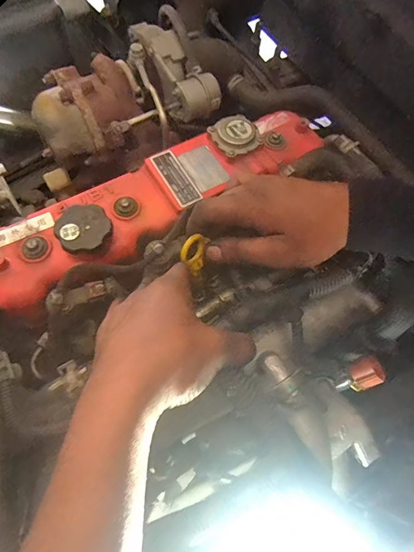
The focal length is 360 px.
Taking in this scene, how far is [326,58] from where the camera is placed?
0.71 metres

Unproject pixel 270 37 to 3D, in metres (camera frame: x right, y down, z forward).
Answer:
(0.143, -0.536, 0.791)

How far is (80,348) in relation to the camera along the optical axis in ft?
1.26

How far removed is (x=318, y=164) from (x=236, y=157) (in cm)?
9.3

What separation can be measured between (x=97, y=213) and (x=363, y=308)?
29.4 cm

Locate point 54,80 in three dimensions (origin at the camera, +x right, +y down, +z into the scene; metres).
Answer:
(-0.212, -0.272, 0.484)

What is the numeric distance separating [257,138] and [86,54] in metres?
0.42

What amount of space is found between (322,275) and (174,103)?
0.31 m

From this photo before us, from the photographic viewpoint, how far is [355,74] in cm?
68.5

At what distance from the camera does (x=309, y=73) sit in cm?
77.3

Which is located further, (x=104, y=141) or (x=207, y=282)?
(x=104, y=141)

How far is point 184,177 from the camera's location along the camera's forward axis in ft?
1.34

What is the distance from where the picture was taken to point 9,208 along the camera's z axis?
49.8 centimetres

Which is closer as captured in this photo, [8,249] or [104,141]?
[8,249]

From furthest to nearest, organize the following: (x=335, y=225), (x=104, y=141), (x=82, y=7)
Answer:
(x=82, y=7), (x=104, y=141), (x=335, y=225)

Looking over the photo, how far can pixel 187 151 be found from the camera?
42.5 cm

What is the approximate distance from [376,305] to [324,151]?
173 millimetres

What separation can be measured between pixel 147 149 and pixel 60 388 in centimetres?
34.0

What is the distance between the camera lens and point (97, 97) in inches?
18.07

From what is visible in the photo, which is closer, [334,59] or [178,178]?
[178,178]

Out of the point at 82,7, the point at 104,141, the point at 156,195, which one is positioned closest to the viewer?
the point at 156,195

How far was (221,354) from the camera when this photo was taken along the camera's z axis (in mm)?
260

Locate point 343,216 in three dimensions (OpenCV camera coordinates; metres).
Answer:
(0.114, -0.050, 0.300)
